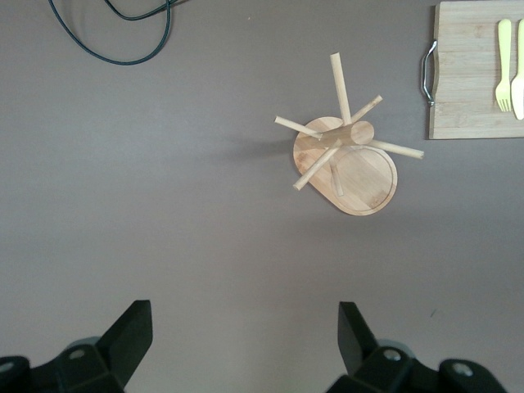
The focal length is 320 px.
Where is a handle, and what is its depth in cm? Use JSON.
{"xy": [504, 24], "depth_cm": 55.8}
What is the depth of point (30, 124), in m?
0.598
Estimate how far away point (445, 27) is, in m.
0.563
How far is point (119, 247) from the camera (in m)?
0.635
